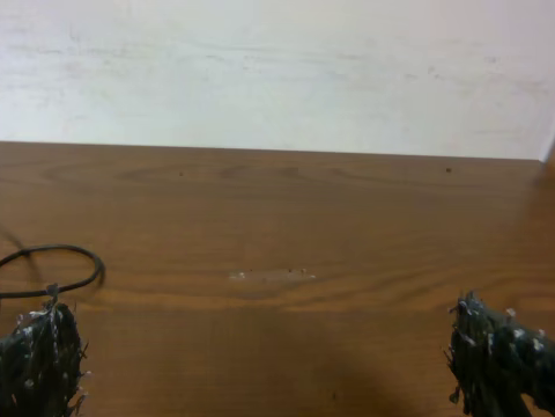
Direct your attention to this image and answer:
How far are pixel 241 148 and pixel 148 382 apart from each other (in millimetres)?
415

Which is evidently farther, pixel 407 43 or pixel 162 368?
pixel 407 43

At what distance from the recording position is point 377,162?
0.604 meters

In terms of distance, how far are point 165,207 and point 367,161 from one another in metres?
0.328

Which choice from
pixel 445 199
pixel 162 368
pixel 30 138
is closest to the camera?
pixel 162 368

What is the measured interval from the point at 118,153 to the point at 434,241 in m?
0.453

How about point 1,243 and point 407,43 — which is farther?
point 407,43

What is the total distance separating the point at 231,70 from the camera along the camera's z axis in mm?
545

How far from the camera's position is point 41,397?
0.267 ft

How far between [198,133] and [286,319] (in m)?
0.369

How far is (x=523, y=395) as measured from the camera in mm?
69

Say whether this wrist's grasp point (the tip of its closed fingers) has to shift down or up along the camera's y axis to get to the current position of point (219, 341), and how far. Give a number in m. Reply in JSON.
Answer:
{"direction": "down", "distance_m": 0.069}

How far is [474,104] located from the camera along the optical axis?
0.612m

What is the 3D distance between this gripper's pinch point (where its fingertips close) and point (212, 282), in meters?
0.259

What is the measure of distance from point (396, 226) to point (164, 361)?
0.302 metres

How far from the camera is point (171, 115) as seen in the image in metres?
0.568

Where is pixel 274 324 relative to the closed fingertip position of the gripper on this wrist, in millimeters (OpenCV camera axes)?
(2, 61, 216)

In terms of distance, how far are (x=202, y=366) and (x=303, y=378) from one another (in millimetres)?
74

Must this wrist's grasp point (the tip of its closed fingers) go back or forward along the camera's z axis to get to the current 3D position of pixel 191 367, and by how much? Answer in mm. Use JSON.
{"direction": "forward", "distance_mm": 175}

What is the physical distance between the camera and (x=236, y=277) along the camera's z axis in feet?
1.159

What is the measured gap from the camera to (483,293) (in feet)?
1.204

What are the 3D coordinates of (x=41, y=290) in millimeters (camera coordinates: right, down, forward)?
(-208, 72, 318)

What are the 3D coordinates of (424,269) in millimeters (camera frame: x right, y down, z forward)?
(150, 62, 390)

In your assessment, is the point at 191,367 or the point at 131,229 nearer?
the point at 191,367

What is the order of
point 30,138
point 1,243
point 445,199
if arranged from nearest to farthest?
point 1,243, point 445,199, point 30,138

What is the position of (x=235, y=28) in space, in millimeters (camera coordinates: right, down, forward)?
(-59, -250, 517)

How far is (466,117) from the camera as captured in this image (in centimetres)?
62.2
